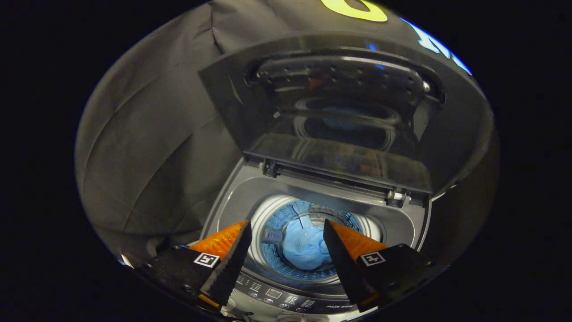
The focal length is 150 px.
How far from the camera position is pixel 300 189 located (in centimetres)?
25.9

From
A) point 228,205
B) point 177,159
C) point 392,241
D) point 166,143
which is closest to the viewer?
point 392,241

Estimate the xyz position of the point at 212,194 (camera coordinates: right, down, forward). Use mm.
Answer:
(-443, 179, 732)

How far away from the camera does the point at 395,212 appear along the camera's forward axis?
0.187m

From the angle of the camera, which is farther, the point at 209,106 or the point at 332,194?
the point at 209,106

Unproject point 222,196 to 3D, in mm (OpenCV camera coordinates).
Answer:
(-142, 69, 277)

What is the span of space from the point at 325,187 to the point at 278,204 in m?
0.103

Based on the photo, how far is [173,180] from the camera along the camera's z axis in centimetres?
52.5

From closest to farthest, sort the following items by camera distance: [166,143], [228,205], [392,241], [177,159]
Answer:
[392,241] < [228,205] < [166,143] < [177,159]

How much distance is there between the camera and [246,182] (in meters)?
0.289

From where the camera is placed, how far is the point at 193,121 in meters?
0.489

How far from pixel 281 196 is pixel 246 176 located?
86 mm

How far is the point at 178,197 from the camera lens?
570 mm

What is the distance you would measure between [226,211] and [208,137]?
0.471 metres

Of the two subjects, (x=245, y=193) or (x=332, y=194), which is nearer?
(x=332, y=194)

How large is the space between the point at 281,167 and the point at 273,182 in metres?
0.038

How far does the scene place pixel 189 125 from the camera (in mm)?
485

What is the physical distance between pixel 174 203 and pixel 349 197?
0.791 meters

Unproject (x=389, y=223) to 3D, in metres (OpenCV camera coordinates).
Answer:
(0.170, 0.111, 0.191)

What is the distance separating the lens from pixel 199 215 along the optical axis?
72.1cm

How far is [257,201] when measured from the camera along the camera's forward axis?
0.295 meters

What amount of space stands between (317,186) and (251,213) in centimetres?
15.1

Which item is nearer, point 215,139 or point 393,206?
point 393,206
